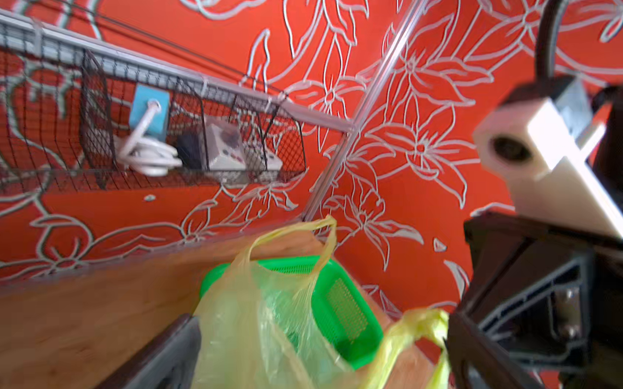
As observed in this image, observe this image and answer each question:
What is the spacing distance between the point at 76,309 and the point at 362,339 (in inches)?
21.73

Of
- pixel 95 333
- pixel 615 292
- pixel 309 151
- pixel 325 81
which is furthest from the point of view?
pixel 309 151

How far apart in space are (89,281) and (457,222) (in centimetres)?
85.1

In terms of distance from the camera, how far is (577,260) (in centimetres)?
11.6

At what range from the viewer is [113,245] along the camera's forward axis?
1.761 ft

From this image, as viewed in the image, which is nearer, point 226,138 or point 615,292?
point 615,292

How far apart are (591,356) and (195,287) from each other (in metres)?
0.613

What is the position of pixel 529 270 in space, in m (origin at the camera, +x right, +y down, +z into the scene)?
(0.112, 0.036, 0.124)

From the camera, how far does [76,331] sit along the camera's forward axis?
428mm

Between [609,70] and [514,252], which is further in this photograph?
[609,70]

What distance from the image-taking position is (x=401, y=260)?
79.3 cm

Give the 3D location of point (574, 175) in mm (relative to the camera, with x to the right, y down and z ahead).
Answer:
(129, -9, 115)

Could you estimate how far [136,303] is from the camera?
0.497 m

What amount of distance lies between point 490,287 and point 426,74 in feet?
2.407

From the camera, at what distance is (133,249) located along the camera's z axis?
57.3 cm

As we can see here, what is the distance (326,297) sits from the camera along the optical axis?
693mm

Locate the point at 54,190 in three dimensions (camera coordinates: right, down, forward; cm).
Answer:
(-40.5, -0.7, 41.5)

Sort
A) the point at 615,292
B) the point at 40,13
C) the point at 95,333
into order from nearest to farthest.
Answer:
the point at 615,292 < the point at 40,13 < the point at 95,333

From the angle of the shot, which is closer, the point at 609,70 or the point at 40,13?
the point at 40,13

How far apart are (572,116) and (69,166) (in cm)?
58.8

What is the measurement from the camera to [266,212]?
2.743 feet

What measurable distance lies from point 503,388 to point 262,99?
0.536 metres

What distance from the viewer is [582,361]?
0.388ft
